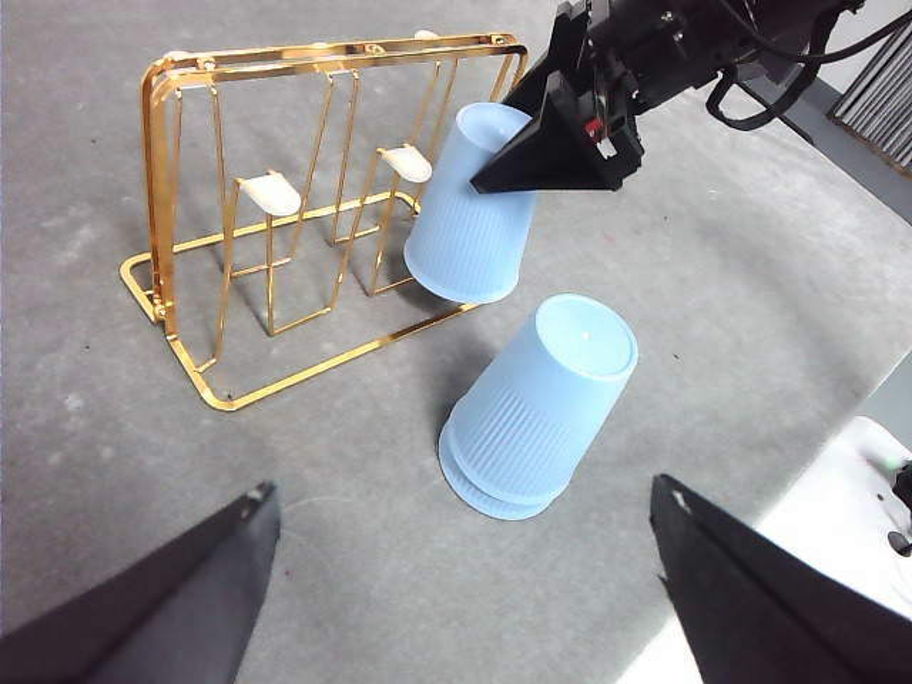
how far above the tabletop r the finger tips approximately 0.239 meters
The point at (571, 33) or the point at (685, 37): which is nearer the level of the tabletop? the point at (571, 33)
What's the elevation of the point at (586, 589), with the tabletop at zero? approximately 0.000 meters
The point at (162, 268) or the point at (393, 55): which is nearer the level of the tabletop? the point at (162, 268)
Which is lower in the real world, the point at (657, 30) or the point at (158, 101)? the point at (158, 101)
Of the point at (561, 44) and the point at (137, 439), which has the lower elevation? the point at (137, 439)
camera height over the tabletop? approximately 0.347 meters
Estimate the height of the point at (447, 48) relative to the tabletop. approximately 0.175 meters
